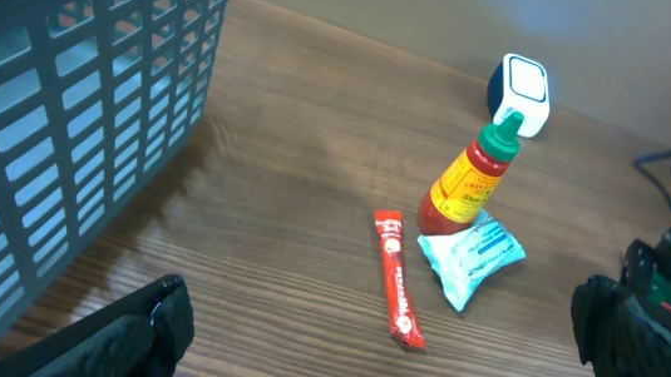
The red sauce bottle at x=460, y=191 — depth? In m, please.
Roughly 0.431 m.
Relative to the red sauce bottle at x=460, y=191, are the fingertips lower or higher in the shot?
In the shot, the fingertips appear lower than the red sauce bottle at x=460, y=191.
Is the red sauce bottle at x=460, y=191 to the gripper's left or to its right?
It's right for the red sauce bottle at x=460, y=191.
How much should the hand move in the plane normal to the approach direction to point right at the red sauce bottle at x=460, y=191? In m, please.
It's 0.077 m to the right and 0.154 m down.
